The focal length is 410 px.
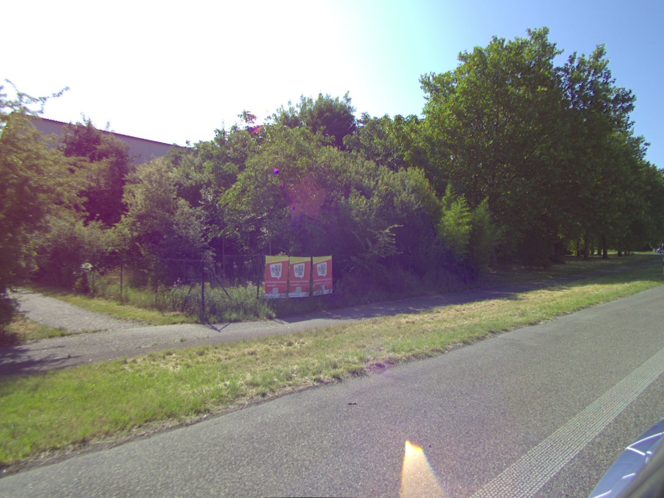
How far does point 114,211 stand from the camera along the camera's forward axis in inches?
1029

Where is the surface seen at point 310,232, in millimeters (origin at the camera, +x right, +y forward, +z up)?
(-974, 17873, 693)

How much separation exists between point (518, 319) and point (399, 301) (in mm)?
6280

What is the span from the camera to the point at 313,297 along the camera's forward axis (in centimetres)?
1283

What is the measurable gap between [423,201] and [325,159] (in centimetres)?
505

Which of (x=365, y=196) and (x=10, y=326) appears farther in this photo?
(x=365, y=196)

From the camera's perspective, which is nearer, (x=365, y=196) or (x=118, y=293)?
(x=118, y=293)

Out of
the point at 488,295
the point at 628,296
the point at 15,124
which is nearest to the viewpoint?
the point at 15,124

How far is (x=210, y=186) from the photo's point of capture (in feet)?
70.6

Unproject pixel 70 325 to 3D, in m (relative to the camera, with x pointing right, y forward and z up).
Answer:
(-6.20, 9.46, -1.75)

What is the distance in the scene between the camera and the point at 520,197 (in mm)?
31244

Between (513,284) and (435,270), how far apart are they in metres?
5.36

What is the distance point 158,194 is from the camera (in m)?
18.7

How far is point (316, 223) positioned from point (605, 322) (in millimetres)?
9409

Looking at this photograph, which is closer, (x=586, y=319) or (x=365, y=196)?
(x=586, y=319)

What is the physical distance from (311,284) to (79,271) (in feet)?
32.8

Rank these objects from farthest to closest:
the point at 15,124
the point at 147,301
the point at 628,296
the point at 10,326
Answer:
the point at 628,296 → the point at 147,301 → the point at 10,326 → the point at 15,124

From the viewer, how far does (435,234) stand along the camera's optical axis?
19205 mm

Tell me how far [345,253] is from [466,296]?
5200mm

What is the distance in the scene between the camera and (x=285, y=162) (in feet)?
54.2

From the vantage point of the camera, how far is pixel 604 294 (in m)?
13.0

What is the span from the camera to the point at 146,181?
19.6 m

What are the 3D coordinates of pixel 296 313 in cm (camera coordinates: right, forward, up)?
(-101, 1144, -172)
